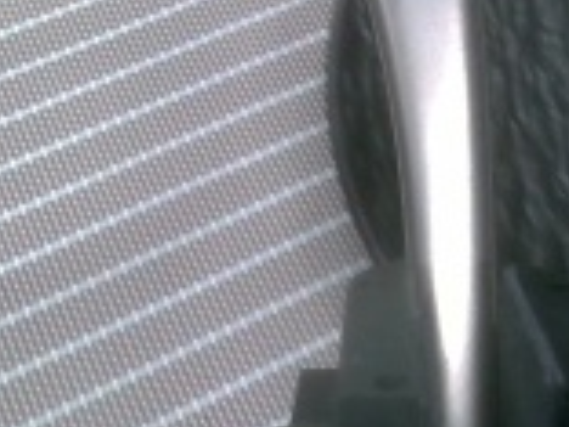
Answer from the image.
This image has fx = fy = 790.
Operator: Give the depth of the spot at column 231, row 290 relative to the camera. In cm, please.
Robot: 18.9cm
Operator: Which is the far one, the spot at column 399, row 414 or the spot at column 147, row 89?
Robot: the spot at column 147, row 89
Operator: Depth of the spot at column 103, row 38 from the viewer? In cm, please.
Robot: 22.1cm
